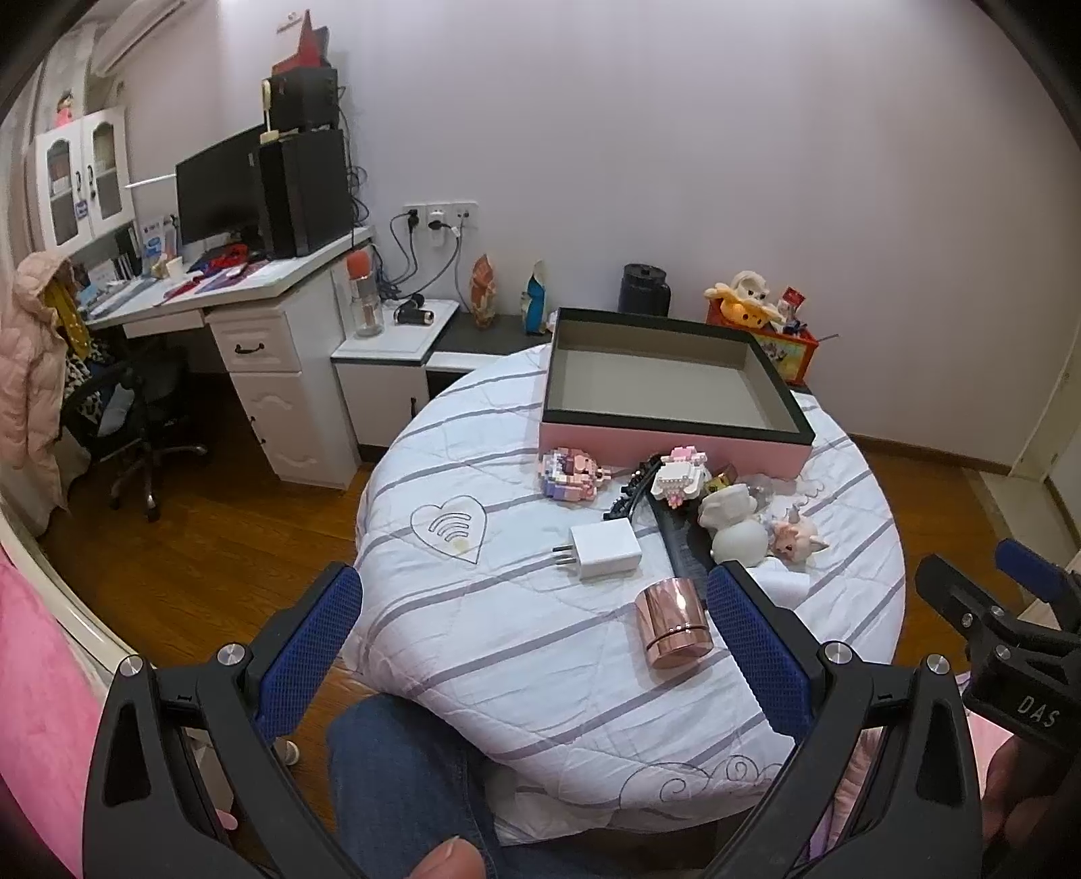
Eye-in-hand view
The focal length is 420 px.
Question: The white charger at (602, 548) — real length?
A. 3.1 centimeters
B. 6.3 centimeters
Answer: B. 6.3 centimeters

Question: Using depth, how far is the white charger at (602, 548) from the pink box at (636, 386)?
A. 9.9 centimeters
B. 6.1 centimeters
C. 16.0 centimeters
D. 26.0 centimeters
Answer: D. 26.0 centimeters

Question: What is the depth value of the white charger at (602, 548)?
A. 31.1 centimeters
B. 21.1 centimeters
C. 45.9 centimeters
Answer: A. 31.1 centimeters

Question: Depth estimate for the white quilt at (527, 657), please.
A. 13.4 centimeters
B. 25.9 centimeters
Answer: B. 25.9 centimeters

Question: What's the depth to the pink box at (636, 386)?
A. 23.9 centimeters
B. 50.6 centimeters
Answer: B. 50.6 centimeters

